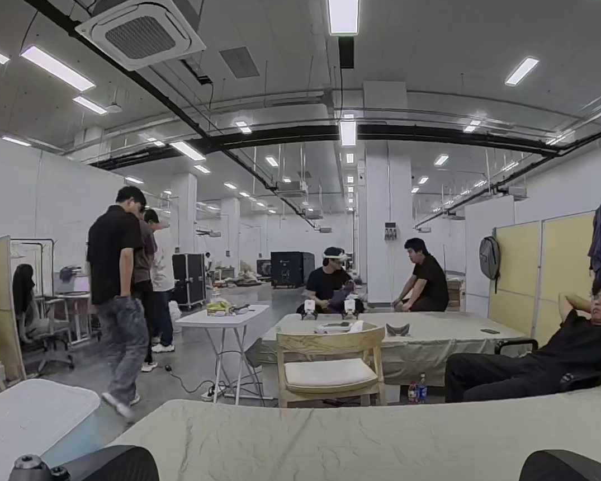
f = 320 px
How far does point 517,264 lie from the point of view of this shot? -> The depth is 2.55 metres.
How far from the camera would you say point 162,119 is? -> Around 7.17 metres.
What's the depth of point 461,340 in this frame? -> Close to 1.88 metres.
